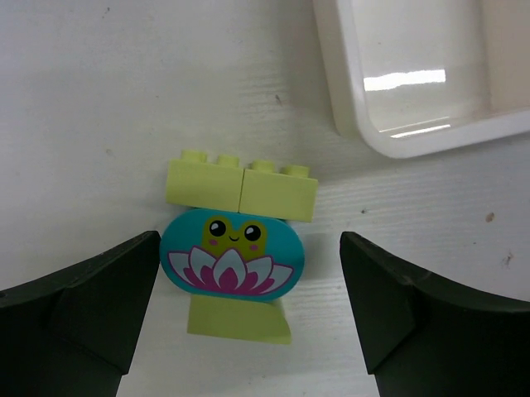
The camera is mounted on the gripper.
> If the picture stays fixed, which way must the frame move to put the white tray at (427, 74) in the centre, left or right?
Right.
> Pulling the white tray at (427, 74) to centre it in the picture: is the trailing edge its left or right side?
Right.
